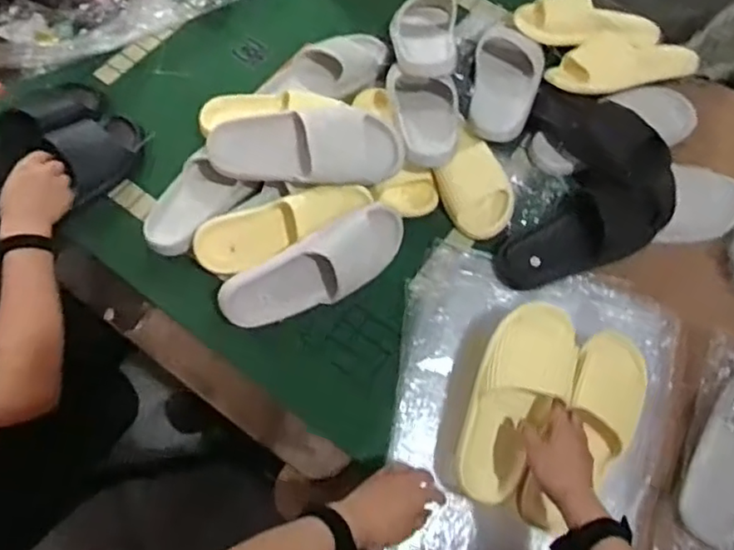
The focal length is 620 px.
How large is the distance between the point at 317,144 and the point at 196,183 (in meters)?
0.196

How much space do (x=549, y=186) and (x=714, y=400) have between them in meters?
0.359

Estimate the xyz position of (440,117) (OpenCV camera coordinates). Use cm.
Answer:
(10.6, -22.8, 89.3)

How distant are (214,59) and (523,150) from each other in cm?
53.2

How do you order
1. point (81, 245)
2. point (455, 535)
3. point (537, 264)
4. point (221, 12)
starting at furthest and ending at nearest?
1. point (221, 12)
2. point (81, 245)
3. point (537, 264)
4. point (455, 535)

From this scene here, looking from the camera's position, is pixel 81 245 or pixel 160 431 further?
pixel 160 431

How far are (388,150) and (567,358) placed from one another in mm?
358

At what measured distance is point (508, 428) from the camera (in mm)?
716

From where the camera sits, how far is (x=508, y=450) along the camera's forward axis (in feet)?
2.327

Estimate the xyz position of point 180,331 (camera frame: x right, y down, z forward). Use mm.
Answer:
(-253, 78, 867)

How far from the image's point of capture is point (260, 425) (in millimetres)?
811

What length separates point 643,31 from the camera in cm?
98.4

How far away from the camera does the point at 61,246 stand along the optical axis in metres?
0.934

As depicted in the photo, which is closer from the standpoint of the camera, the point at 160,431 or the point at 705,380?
the point at 705,380

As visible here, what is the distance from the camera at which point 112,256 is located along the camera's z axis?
3.071 feet

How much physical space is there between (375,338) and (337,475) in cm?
18.1

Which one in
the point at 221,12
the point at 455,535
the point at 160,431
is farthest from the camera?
the point at 160,431

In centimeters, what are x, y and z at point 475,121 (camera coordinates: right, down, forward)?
(15.6, -22.1, 88.9)

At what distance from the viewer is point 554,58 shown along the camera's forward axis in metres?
0.973

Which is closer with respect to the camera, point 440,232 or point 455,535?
point 455,535

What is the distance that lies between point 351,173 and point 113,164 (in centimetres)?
36.1

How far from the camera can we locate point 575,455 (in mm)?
649

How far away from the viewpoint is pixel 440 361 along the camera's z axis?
817 millimetres
